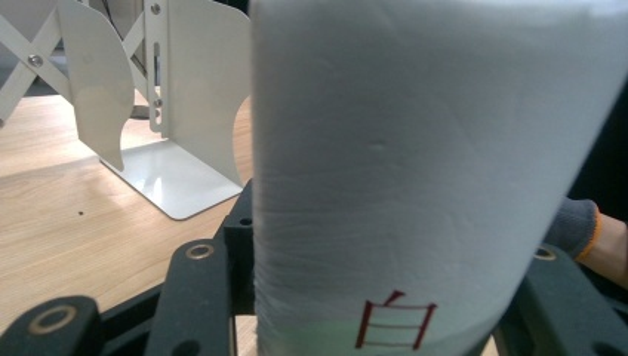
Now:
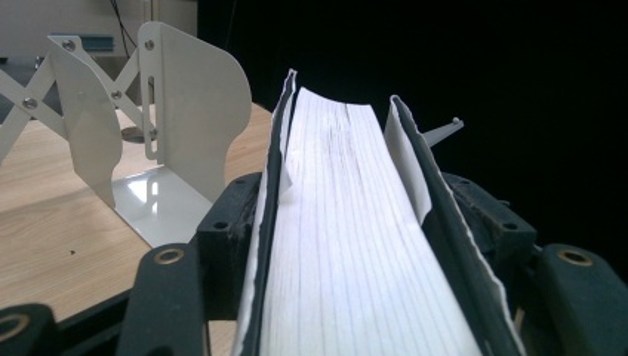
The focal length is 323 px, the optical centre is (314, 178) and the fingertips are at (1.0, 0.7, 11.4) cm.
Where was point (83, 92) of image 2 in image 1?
[91, 51]
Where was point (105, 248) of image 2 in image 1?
[114, 210]
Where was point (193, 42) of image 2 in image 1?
[203, 3]
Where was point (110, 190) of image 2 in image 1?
[118, 151]
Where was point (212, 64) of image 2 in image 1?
[222, 27]
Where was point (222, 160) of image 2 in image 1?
[230, 134]
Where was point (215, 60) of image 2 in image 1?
[226, 21]
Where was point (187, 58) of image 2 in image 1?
[195, 21]
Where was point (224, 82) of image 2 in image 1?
[232, 46]
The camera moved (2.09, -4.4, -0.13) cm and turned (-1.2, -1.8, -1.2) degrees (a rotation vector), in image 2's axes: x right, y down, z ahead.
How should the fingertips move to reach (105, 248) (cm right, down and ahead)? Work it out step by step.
Match in image 1: (114, 210)
Lens distortion: small
Without the rotation = (114, 210) rotated by (1.2, 1.8, 1.2) degrees = (128, 199)
Disparity in y = 199 - 248 = -49 px
Pixels from centre = 199 - 178 = 21 px
Depth = (focal length × move down - pixels from centre × move ahead) / disparity = (323 × (-4.4) - 21 × (-0.13)) / (-49) = (-1421.2 - (-2.73)) / (-49) = -1418.47 / (-49) = 28.9 cm
Right of the camera ≈ -18.8 cm
Down from the camera ≈ 6.4 cm
From the fingertips = (right, down, depth) - fingertips = (-18.8, 6.4, 28.9) - (1.0, 0.7, 11.4) = (-19.8, 5.7, 17.5) cm
Is that point where the fingertips would close? no
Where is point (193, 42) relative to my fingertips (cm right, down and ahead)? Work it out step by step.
Match in image 1: (203, 3)
Lens distortion: small
Without the rotation = (203, 3) rotated by (1.2, 1.8, 1.2) degrees = (217, -6)
Disparity in y = -6 - 42 = -48 px
Pixels from centre = -6 - 178 = -184 px
Depth = (focal length × move down - pixels from centre × move ahead) / disparity = (323 × (-4.4) - (-184) × (-0.13)) / (-48) = (-1421.2 - 23.92) / (-48) = -1445.12 / (-48) = 30.1 cm
Right of the camera = (x - centre x) × depth / focal length = (193 - 314) × 30.1 / 323 = -11.3 cm
Down from the camera = (y - centre y) × depth / focal length = (42 - 178) × 30.1 / 323 = -12.7 cm
From the fingertips = (right, down, depth) - fingertips = (-11.3, -12.7, 30.1) - (1.0, 0.7, 11.4) = (-12.3, -13.4, 18.7) cm
Is that point where the fingertips would close? no
